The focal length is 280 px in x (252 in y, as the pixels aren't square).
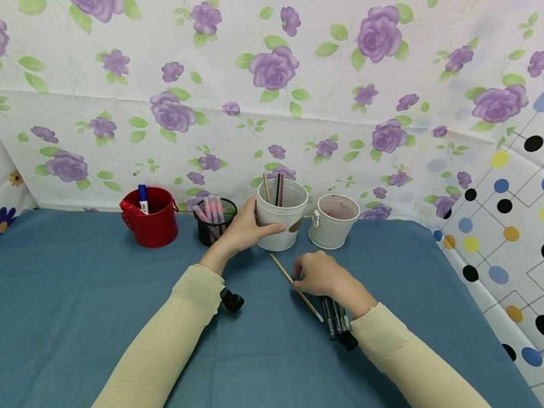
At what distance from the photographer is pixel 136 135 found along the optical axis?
557mm

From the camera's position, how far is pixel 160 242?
1.994 ft

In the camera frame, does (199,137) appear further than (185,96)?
Yes

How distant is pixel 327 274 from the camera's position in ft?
1.473

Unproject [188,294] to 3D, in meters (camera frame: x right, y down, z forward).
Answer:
(-0.128, 0.154, 0.428)

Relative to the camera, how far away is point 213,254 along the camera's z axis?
48.1 cm

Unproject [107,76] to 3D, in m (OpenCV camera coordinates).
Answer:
(-0.283, -0.243, 0.481)

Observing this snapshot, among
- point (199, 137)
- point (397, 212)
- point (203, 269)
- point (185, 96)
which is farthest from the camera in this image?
point (397, 212)

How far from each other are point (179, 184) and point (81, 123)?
22.2 centimetres

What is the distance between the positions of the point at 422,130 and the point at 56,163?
783 mm

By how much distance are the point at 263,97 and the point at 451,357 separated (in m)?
0.624

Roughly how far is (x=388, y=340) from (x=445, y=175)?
1.616 feet

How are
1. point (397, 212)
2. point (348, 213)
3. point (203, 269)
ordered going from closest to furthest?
point (203, 269)
point (348, 213)
point (397, 212)

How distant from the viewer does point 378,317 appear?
38.8 centimetres

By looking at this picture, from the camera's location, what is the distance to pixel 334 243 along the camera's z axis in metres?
0.665

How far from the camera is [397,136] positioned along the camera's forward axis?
61.5 centimetres

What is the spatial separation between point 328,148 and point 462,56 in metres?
0.299

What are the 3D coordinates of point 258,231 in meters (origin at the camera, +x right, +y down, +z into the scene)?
(-0.026, 0.058, 0.531)

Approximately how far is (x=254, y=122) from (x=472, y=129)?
463mm

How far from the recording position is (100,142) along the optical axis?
554mm

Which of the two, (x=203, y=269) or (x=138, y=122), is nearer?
(x=203, y=269)

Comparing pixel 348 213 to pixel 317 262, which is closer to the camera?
pixel 317 262

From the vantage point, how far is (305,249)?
65.9 cm
